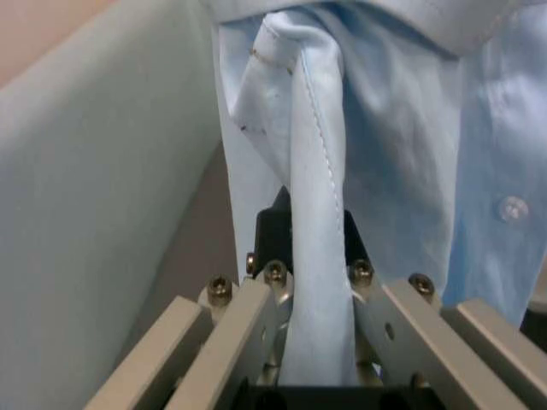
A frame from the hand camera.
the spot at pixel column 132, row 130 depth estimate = 61cm
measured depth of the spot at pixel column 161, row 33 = 68cm
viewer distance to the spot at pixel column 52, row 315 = 48cm
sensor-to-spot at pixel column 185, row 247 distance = 68cm
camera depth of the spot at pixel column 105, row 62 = 55cm
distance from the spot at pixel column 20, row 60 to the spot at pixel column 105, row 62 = 15cm
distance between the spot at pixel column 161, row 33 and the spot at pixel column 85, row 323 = 52cm
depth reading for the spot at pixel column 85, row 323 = 53cm
